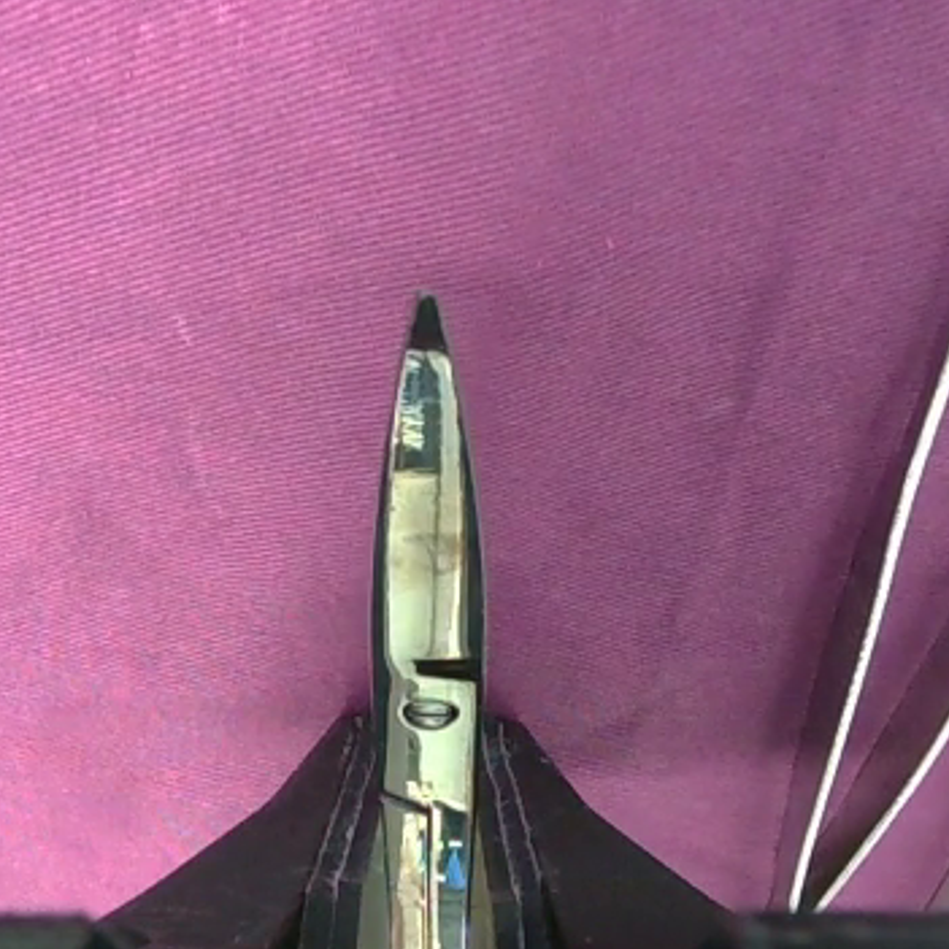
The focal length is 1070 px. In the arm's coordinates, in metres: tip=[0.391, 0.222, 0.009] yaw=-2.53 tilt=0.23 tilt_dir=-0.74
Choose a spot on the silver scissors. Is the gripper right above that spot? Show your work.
Silver scissors: at (428, 612)
Going straight down, the gripper lands at: (411, 727)
Gap right in the picture ≈ 0.003 m
Gap up in the picture ≈ 0.029 m
Picture right, in the arm's axes = (cos(yaw), sin(yaw)) = (cos(-2.53), sin(-2.53)) = (-0.819, -0.574)
Picture up, in the arm's axes = (-sin(yaw), cos(yaw)) = (0.574, -0.819)
Move = gap right * picture right + gap up * picture up = 0.003 * (-0.819, -0.574) + 0.029 * (0.574, -0.819) = (0.014, -0.025) m
Goal = tip + move = (0.391, 0.222) + (0.014, -0.025) = (0.405, 0.197) m
Distance to move = sqrt(0.014^2 + (-0.025)^2) = 0.029 m
Lined up (within 0.02 m)? 0.029 >= 0.02, so no
